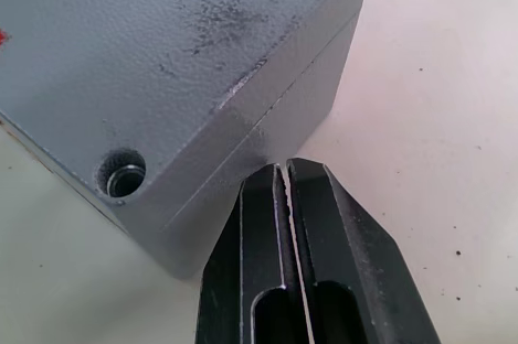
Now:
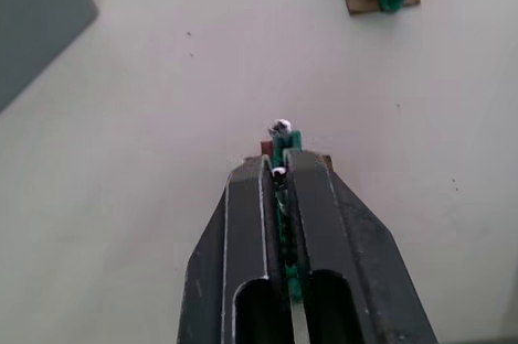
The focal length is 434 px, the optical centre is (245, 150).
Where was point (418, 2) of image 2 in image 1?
out of view
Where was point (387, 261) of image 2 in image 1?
on the gripper
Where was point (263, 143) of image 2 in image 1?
moved
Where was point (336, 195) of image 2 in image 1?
on the gripper
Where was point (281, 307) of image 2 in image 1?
on the gripper
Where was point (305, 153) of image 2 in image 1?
on the gripper
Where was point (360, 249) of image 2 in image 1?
on the gripper
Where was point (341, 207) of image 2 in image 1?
on the gripper
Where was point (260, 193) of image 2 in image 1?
on the gripper
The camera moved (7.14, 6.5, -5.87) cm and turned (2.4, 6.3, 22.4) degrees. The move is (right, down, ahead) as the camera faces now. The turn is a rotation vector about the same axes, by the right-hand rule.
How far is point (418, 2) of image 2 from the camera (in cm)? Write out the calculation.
Match in image 1: out of view, so can't triangulate
Depth: about 16.2 cm
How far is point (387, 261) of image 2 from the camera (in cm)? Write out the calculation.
Match in image 1: it moves with the camera, so can't triangulate
Depth: about 6.5 cm
